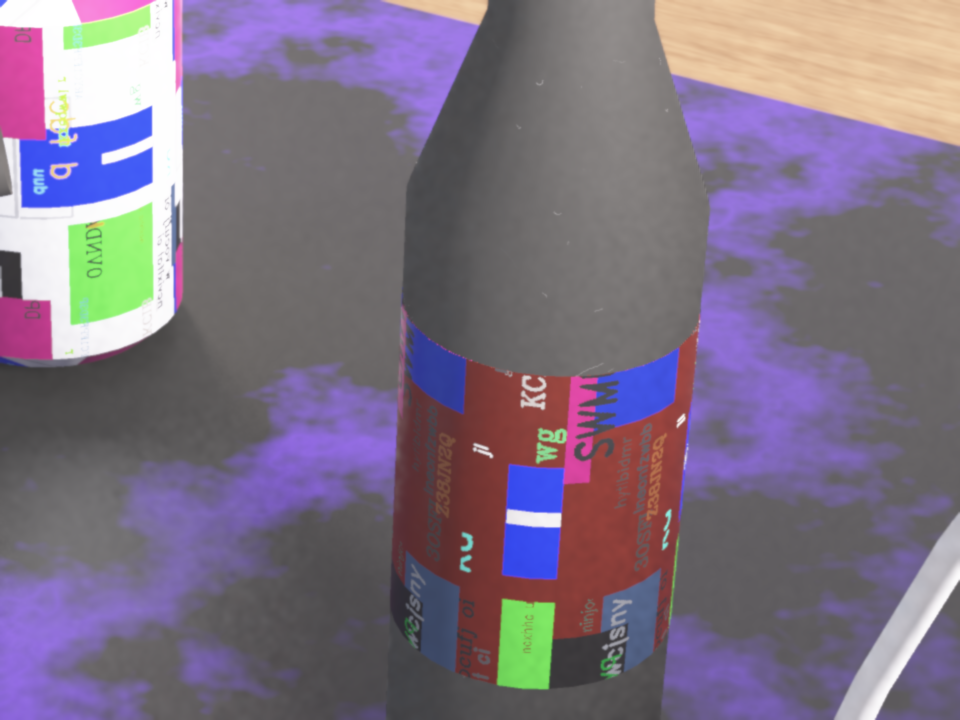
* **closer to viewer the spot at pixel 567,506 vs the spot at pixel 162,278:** spot at pixel 567,506
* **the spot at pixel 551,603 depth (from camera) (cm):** 60.5
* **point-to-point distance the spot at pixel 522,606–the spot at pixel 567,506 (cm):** 2.6
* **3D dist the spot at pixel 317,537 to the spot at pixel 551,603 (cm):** 13.6
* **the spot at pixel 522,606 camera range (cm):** 60.6
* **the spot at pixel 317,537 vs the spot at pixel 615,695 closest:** spot at pixel 615,695
